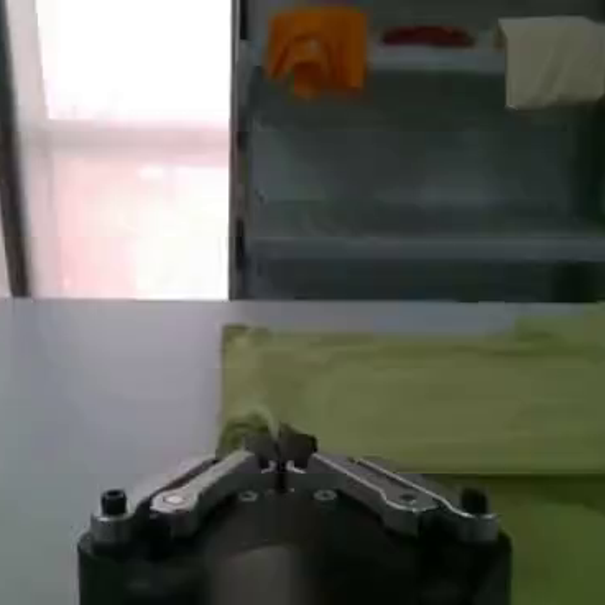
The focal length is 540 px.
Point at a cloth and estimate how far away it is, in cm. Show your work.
Pixel: (316, 45)
Opposite edges: (267, 52), (365, 52)
Apparent span = 365 − 267 = 98 px
Actual span ≈ 18.0 cm
Depth = focal length × actual span ÷ apparent span = 540 × 18.0 ÷ 98 = 99.2 cm
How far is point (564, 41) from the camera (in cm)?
99.5
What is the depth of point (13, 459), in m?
0.31
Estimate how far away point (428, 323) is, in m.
0.53
